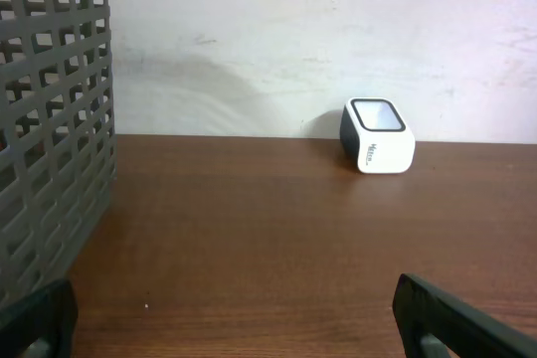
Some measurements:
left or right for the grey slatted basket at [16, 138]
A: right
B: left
B
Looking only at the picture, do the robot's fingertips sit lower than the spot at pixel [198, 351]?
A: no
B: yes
A
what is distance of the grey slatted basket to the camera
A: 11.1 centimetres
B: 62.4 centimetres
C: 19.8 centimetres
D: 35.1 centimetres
C
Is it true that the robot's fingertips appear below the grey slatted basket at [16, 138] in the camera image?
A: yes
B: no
A
